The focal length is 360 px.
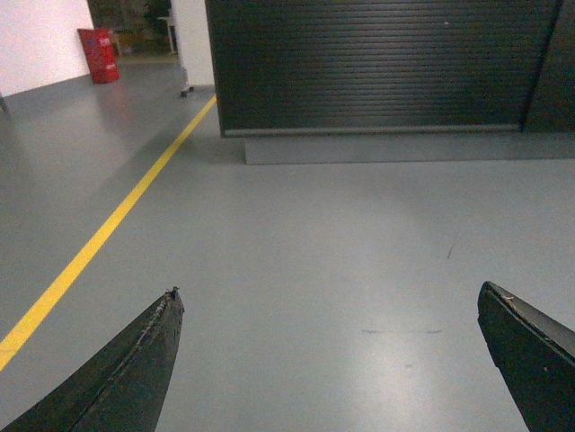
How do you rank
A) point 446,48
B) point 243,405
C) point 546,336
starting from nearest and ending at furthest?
point 546,336 < point 243,405 < point 446,48

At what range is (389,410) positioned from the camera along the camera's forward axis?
0.67 m

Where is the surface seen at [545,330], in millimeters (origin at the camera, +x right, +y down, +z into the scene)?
(53, 23, 76)

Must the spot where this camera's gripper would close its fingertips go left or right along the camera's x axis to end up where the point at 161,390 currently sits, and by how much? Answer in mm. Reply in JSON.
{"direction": "left", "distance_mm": 42}

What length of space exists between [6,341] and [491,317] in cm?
101.6

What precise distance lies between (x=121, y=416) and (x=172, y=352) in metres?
0.02

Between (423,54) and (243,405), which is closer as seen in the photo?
(243,405)

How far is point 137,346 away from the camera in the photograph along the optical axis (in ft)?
0.25

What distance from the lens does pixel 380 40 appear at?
144.7 cm

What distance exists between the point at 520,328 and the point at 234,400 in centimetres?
71.8

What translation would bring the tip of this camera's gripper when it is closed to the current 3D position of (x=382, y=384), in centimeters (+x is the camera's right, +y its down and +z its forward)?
(16.2, 30.0, 62.2)

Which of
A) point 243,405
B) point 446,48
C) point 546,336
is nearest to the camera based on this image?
point 546,336

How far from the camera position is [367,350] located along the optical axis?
31.11 inches

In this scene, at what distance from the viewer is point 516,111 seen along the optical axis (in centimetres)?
164.9

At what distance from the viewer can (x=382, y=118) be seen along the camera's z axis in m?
1.58

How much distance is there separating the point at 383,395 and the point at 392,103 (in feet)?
4.08

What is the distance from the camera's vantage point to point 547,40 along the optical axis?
1.54 m

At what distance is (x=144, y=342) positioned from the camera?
79 mm

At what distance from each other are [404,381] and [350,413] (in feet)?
0.44

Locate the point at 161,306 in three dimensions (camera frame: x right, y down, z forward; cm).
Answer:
(-3.4, 2.0, 9.0)

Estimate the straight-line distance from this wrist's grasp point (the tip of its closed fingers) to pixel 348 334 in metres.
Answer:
0.77

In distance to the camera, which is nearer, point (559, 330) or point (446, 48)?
point (559, 330)

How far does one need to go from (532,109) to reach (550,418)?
1.95 meters

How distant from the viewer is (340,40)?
1565mm

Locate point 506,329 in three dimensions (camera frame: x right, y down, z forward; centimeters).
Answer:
(5.1, 2.6, 8.7)

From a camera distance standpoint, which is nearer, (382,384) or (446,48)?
(382,384)

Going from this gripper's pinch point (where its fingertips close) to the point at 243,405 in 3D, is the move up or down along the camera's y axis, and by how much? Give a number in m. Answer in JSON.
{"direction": "down", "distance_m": 0.324}
